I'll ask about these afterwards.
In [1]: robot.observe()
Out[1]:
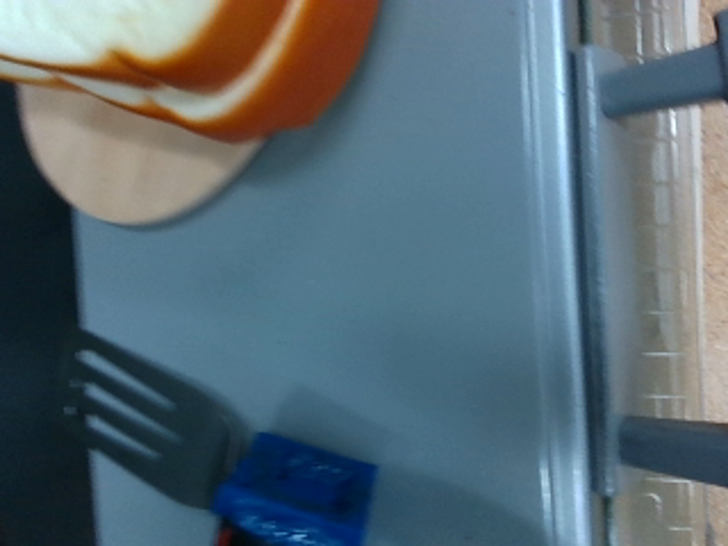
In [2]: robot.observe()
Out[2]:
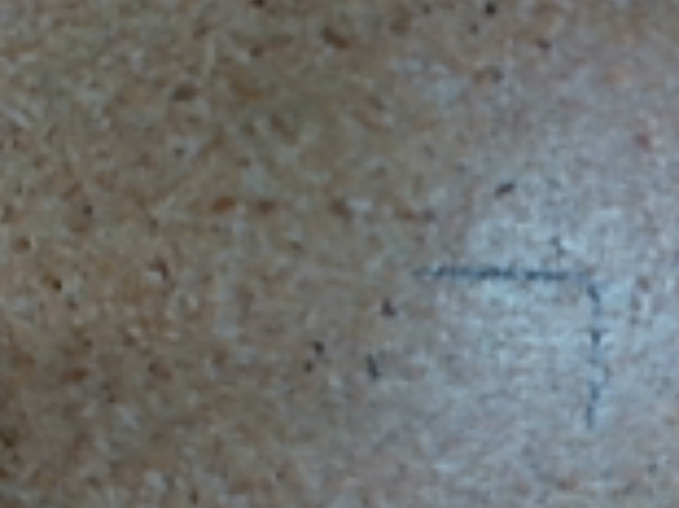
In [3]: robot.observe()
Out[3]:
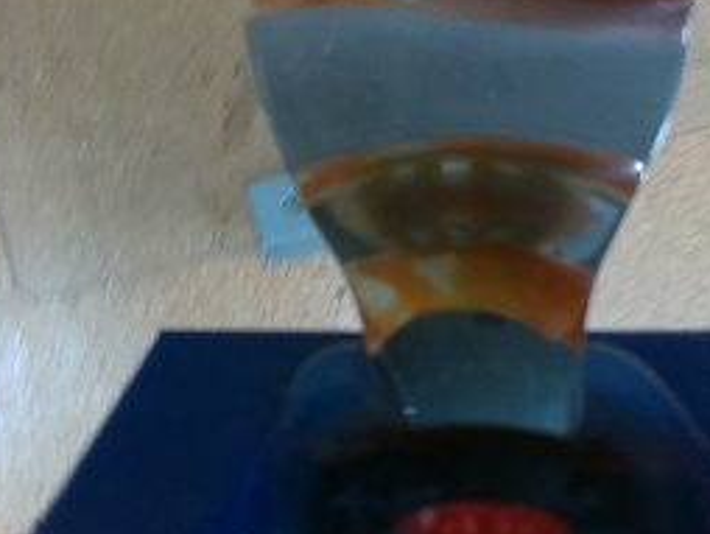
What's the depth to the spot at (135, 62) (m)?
Approx. 0.330 m.
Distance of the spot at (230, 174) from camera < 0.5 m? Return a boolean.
True
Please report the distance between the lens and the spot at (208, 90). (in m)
Approx. 0.332 m.
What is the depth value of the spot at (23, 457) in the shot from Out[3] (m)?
Approx. 0.315 m.
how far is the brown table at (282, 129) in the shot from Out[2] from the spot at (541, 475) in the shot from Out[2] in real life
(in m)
Approx. 0.043 m.
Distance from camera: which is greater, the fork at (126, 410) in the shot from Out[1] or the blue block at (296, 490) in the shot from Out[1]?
The fork.
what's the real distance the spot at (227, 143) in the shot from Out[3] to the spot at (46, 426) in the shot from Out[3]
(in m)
Approx. 0.123 m.
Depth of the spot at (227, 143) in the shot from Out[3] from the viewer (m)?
Approx. 0.331 m.
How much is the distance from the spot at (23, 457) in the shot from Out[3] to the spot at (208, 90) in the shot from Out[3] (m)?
Approx. 0.151 m.
